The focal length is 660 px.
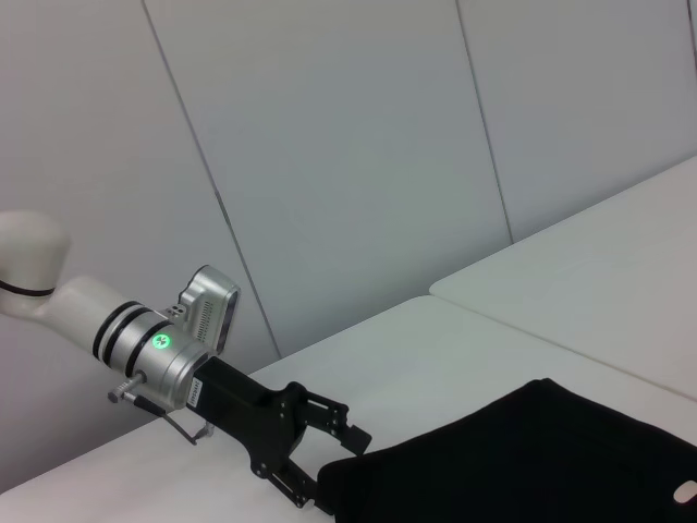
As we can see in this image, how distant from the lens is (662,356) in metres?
0.589

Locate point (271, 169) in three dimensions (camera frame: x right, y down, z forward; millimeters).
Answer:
(-107, -121, 846)

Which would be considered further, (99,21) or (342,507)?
(99,21)

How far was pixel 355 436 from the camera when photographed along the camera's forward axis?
508 millimetres

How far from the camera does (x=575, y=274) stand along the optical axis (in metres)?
0.805

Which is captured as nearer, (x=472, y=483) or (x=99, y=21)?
(x=472, y=483)

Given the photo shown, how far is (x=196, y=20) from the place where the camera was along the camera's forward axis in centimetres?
77.2

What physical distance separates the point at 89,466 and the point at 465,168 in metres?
0.612

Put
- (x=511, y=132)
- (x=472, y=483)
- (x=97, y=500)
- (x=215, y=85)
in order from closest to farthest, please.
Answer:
(x=472, y=483), (x=97, y=500), (x=215, y=85), (x=511, y=132)

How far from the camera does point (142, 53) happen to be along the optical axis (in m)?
0.761

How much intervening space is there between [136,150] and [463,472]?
1.730 feet

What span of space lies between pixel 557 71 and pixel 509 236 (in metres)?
0.245

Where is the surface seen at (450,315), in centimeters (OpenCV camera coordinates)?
(11.6, 6.4, 80.7)

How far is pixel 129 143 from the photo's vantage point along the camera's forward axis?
781 mm

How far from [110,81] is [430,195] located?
1.433 feet

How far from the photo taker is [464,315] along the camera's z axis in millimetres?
795

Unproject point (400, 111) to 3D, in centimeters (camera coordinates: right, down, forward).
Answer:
(6.0, -20.3, 88.5)

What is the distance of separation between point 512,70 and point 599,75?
147 millimetres

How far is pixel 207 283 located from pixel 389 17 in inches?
18.09

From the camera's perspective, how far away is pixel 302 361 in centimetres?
82.1

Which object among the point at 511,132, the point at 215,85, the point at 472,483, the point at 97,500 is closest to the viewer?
the point at 472,483

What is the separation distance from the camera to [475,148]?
3.072 feet
